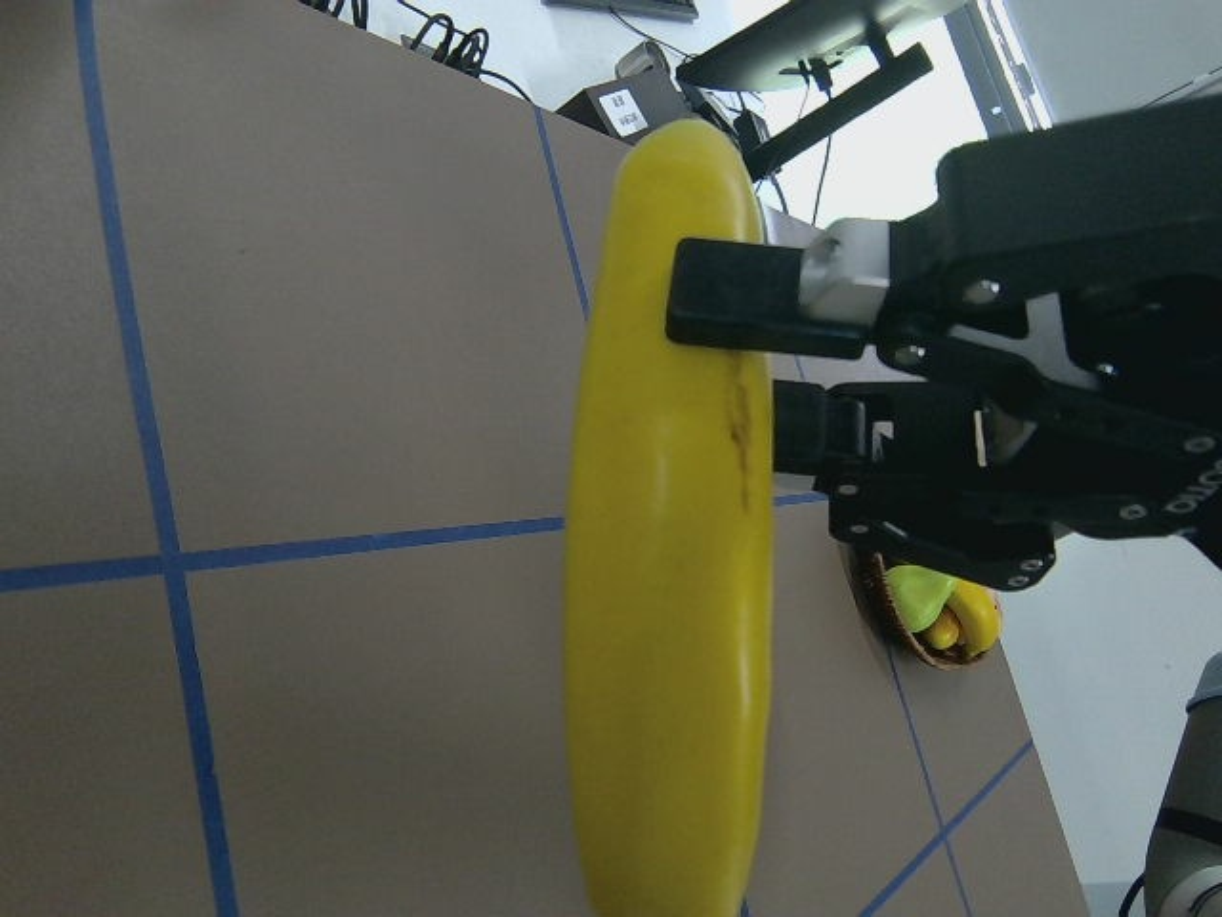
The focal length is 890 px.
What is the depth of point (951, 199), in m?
0.179
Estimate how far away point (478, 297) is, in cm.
68.3
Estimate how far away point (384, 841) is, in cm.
48.4
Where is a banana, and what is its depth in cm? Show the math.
Position in the image: (680, 721)
Opposite edges: (568, 517), (770, 519)
Span in pixels = sqrt((770 - 568)^2 + (519 - 517)^2) = 202 px
Actual span ≈ 4.8 cm
Distance = focal length * actual span / span in pixels = 890 * 4.8 / 202 = 21.1 cm
